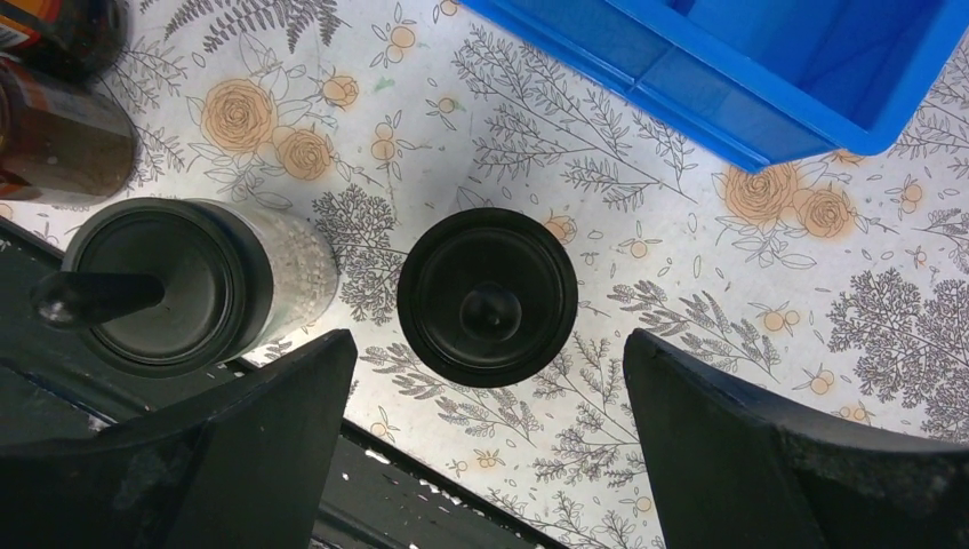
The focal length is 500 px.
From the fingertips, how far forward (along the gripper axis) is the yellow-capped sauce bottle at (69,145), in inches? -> About 4.2 in
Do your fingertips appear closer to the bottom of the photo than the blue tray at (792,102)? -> Yes
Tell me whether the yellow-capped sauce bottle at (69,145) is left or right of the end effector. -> Left
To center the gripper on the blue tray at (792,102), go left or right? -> Right
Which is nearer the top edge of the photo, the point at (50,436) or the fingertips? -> The fingertips
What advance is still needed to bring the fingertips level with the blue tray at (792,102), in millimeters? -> About 91 mm
